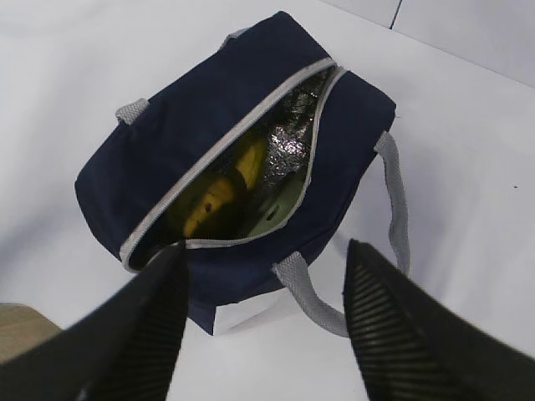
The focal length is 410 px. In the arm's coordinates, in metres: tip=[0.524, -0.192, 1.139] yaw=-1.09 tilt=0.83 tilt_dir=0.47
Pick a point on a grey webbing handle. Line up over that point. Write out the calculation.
Grey webbing handle: pixel (292, 271)
Where the gripper would land: (255, 335)
Offset right in the image ~ 0.021 m
Offset up in the image ~ 0.025 m
Image right, in the arm's axes = (cos(yaw), sin(yaw)) = (cos(-1.09), sin(-1.09)) = (0.462, -0.887)
Image up, in the arm's axes = (-sin(yaw), cos(yaw)) = (0.887, 0.462)
Move = offset right * image right + offset up * image up = 0.021 * (0.462, -0.887) + 0.025 * (0.887, 0.462) = (0.032, -0.007) m
Goal = tip + move = (0.524, -0.192) + (0.032, -0.007) = (0.556, -0.199) m
Length of the move = sqrt(0.032**2 + (-0.007)**2) = 0.033 m
Already lined up (within 0.02 m)? 0.033 >= 0.02, so no
